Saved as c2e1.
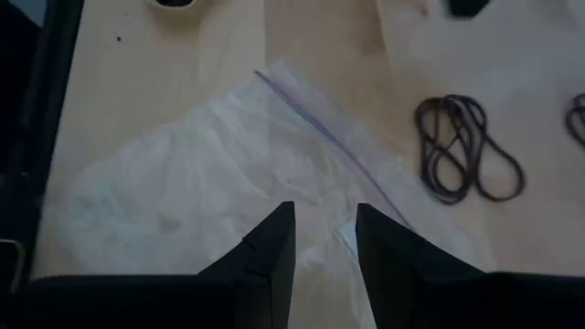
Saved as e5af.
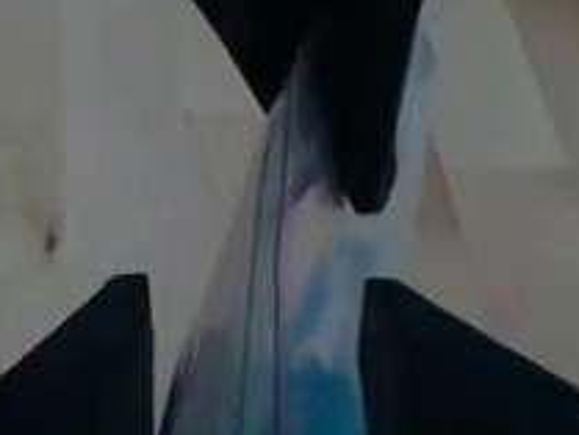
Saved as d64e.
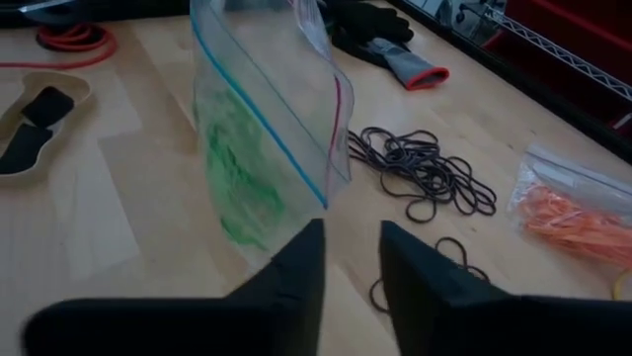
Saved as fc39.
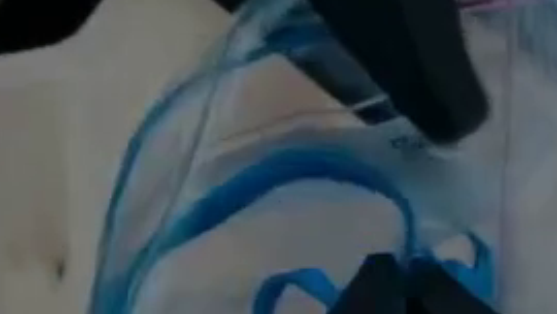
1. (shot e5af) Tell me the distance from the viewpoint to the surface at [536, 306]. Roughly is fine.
Around 29 centimeters.
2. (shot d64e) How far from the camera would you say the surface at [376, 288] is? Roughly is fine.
Around 26 centimeters.
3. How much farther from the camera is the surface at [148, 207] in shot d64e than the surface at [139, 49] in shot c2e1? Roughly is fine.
8 centimeters.
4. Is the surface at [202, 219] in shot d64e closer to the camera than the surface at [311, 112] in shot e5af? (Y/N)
N.
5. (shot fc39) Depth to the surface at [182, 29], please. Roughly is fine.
Around 38 centimeters.
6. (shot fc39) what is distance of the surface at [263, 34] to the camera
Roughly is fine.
Around 10 centimeters.
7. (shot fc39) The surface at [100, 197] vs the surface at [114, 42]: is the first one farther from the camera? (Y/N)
N.
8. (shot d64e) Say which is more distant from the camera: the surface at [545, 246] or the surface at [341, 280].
The surface at [545, 246].
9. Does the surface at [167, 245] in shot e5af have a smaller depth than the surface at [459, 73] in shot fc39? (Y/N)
N.
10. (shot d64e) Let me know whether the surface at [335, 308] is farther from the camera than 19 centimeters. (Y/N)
Y.
